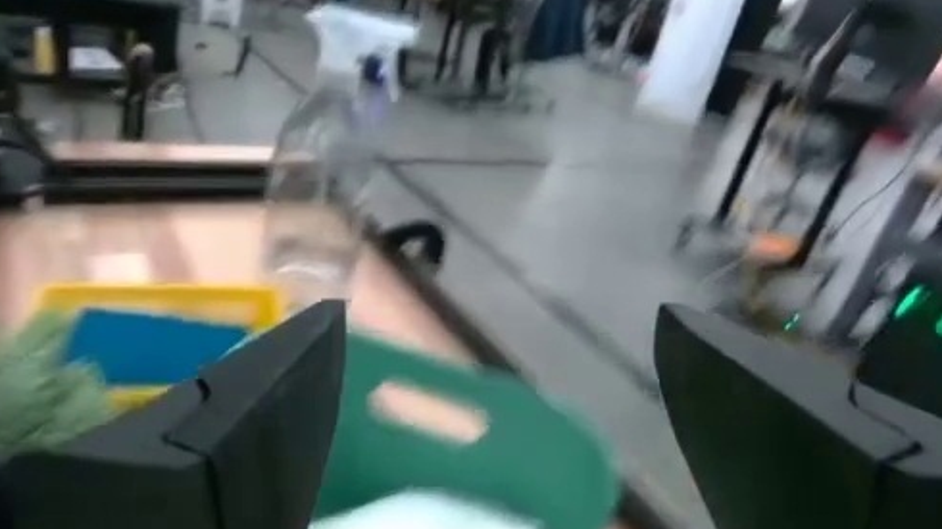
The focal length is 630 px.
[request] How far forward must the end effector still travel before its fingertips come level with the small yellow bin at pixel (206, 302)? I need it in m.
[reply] The small yellow bin: 0.295 m.
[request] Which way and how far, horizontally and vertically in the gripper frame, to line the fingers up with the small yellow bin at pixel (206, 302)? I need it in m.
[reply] Move 0.179 m to the left and 0.152 m down.
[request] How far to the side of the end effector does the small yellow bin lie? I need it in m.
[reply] 0.179 m to the left, roughly.
